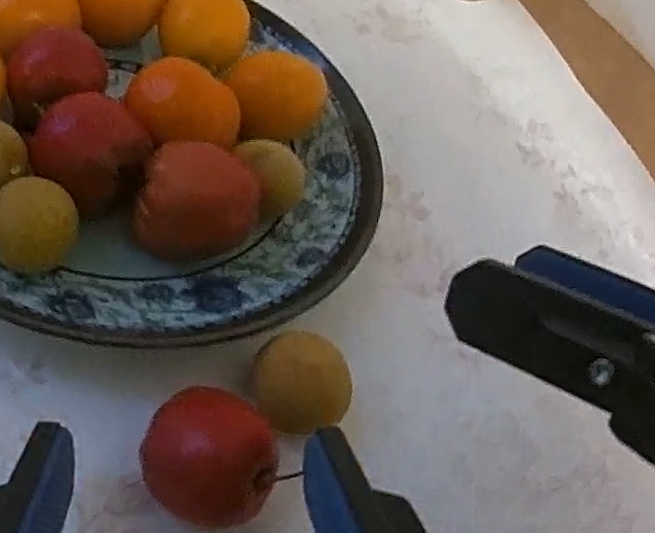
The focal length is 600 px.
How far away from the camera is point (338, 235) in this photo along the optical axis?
185mm

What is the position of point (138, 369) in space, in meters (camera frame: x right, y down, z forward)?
(-0.048, 0.027, 0.146)

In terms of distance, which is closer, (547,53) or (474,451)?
(474,451)

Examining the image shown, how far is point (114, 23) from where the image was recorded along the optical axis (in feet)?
0.62

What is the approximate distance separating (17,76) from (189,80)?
50mm

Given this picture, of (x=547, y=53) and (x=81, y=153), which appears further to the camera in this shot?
(x=547, y=53)

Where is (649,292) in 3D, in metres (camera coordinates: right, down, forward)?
(0.089, 0.006, 0.145)

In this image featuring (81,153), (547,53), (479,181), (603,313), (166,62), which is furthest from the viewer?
(547,53)

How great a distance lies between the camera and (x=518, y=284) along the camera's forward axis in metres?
0.12

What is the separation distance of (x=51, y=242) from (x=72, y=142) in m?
0.03

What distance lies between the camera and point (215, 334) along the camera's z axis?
0.14 m

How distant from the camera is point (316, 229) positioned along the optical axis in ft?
0.62

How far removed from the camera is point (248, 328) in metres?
0.15

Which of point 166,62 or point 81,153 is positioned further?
point 166,62

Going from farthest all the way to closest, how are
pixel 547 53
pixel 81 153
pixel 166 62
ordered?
pixel 547 53 → pixel 166 62 → pixel 81 153

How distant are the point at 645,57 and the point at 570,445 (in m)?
0.59

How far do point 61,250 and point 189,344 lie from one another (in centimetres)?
3.9

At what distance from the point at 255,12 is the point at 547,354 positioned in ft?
0.61

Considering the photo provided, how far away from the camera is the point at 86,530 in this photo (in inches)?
4.67

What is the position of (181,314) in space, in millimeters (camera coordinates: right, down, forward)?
(-37, 12, 148)

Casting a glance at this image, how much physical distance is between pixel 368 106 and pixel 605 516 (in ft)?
0.64

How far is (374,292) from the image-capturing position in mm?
198

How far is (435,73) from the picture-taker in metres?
0.30
